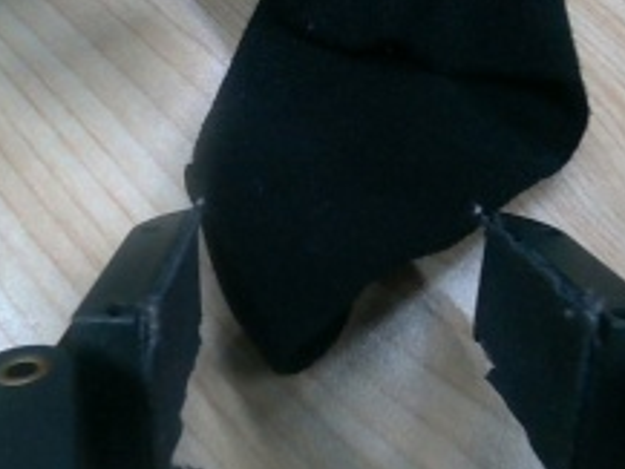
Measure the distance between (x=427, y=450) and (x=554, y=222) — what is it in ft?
0.150

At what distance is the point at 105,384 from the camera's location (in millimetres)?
69

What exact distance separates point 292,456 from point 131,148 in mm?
69

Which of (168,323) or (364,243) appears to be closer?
(168,323)

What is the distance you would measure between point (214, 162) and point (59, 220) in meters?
0.039

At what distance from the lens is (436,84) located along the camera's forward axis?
116mm

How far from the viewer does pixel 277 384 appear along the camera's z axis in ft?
0.365

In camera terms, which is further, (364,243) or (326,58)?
(326,58)

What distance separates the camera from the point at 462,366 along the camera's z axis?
0.373ft

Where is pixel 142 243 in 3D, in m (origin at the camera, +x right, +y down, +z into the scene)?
(-0.024, 0.001, 0.087)

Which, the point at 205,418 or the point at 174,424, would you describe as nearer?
the point at 174,424

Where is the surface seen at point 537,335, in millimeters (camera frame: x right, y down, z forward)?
(28, 13, 81)

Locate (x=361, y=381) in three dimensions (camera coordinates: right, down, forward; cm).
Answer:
(0.8, 2.6, 11.2)

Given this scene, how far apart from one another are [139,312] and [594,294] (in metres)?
0.052

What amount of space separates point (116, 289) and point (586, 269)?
0.058 m

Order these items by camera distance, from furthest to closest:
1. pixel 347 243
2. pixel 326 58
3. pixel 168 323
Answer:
pixel 326 58 > pixel 347 243 > pixel 168 323

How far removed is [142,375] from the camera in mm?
69

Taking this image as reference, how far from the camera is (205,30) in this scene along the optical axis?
0.463ft

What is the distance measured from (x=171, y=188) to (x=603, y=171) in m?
0.087

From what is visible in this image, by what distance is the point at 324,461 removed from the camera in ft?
0.350

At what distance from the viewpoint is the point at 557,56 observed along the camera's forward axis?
4.36 inches

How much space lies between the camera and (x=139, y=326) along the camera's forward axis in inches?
2.68

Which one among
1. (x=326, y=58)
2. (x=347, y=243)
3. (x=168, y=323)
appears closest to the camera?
(x=168, y=323)
